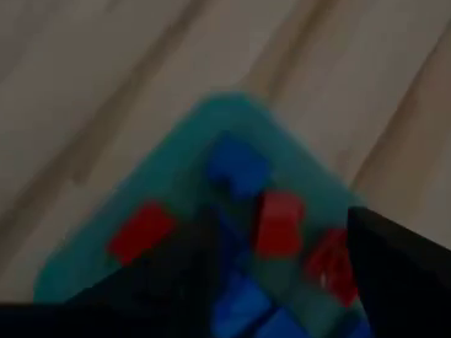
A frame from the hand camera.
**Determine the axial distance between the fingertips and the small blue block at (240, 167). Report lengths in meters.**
About 0.095 meters.

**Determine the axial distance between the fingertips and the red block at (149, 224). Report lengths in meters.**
About 0.077 meters.

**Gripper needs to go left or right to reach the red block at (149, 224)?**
Left.

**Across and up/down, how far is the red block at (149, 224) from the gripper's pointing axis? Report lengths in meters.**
0.061 meters left, then 0.042 meters down.

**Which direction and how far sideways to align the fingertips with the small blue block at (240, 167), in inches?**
0.7 inches left.

